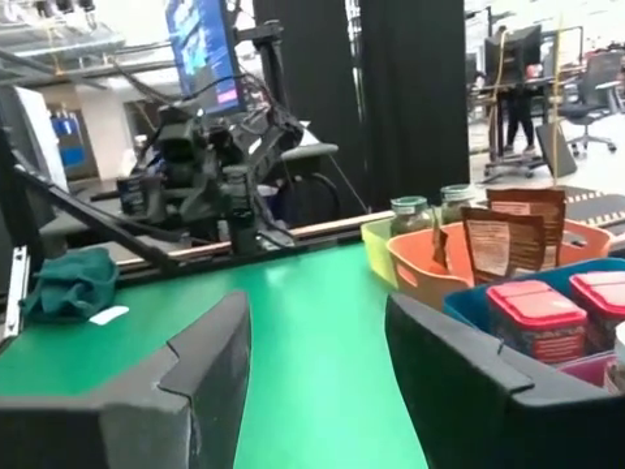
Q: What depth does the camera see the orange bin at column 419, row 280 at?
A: roughly 43.5 centimeters
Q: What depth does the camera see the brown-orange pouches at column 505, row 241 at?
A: roughly 45.7 centimeters
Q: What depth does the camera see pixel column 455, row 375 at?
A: roughly 7.3 centimeters
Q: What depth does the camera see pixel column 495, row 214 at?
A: roughly 45.8 centimeters
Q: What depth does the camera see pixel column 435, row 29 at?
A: roughly 231.5 centimeters
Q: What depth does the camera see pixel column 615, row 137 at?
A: roughly 556.7 centimeters
